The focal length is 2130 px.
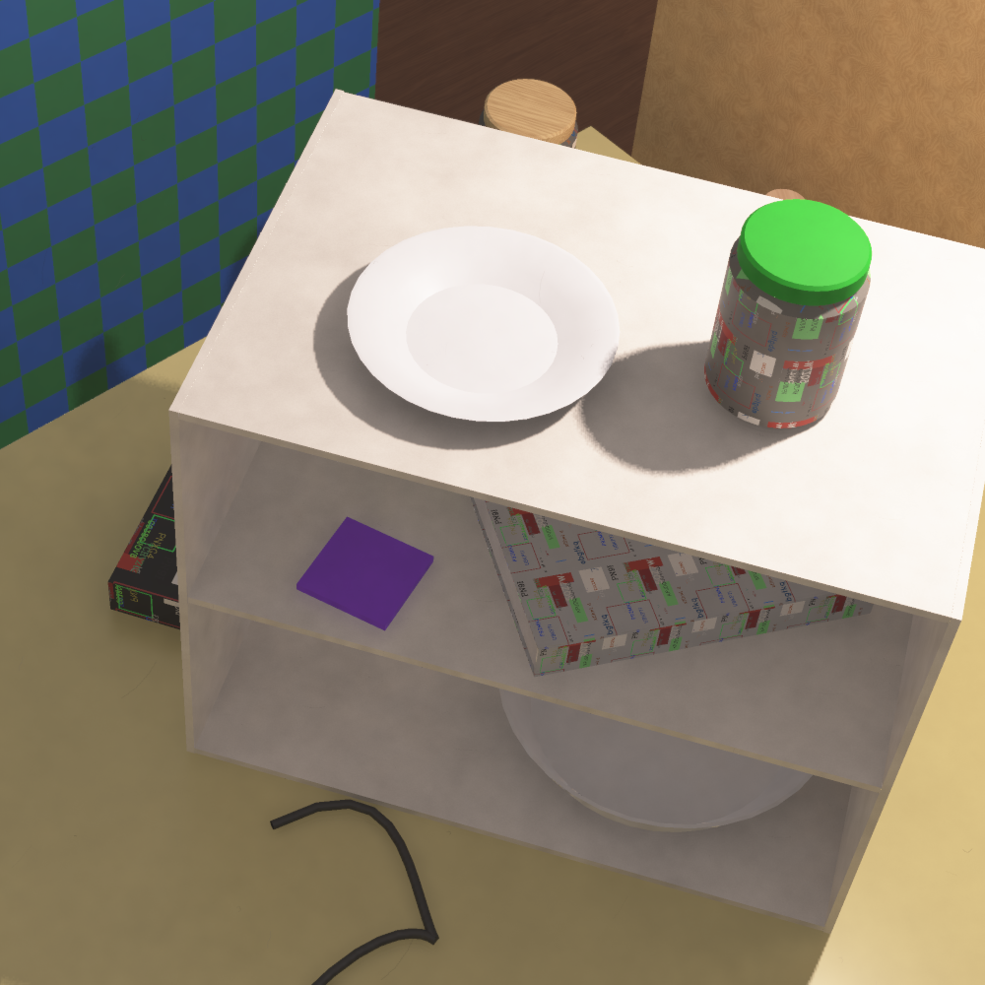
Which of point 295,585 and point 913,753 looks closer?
point 295,585

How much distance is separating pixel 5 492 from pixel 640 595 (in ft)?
1.78

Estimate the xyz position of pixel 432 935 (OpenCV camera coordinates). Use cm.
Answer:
(-3.9, 28.9, 138.9)

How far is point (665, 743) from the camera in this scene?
4.912 ft

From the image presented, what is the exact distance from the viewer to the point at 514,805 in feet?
4.79

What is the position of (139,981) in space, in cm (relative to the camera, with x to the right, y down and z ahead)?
(-22.5, 31.2, 135.9)

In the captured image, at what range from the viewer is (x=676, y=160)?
199.5 cm

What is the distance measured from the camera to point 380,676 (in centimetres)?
151.9

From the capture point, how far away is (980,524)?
1665 mm

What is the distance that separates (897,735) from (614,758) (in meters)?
0.27

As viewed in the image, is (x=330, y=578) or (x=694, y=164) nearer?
(x=330, y=578)

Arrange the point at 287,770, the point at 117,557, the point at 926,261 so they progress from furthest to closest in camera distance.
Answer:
the point at 117,557 → the point at 287,770 → the point at 926,261

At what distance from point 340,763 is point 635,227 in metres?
0.43

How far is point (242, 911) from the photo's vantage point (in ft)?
4.58

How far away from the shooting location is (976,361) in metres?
1.28

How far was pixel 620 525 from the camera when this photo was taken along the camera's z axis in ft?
3.86

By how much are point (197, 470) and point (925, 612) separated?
0.44 metres
